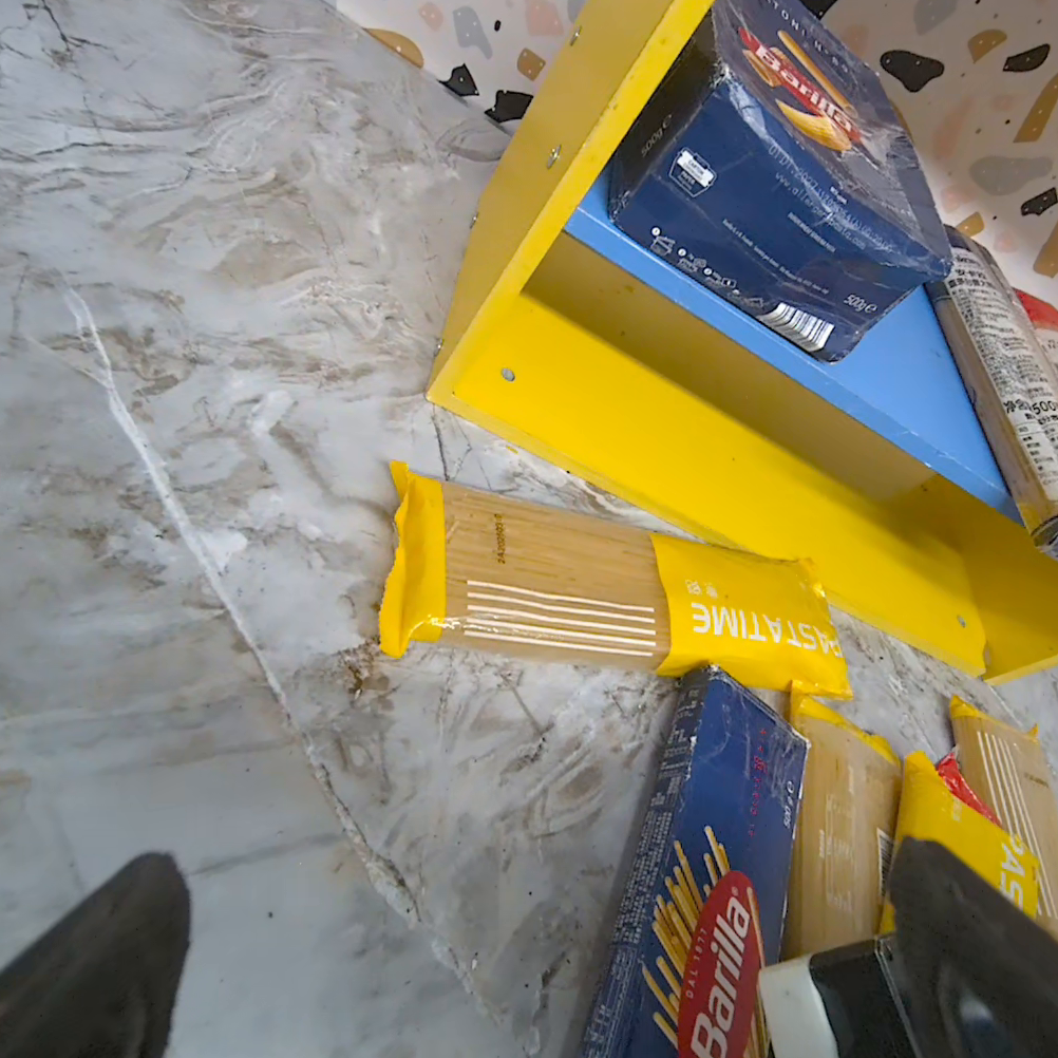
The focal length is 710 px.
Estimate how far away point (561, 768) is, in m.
0.346
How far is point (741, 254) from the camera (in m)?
0.308
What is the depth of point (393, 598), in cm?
31.8
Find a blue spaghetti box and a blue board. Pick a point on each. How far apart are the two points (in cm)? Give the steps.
Blue spaghetti box: pixel (673, 1031), depth ≈ 28.2 cm
Blue board: pixel (898, 384), depth ≈ 40.6 cm
Gap in the image plane ≈ 29.8 cm
Depth gap = 40.6 - 28.2 = 12.4 cm
Straight-line distance = sqrt(gap in the image plane^2 + depth gap^2) = sqrt(29.8^2 + 12.4^2) = 32.3 cm
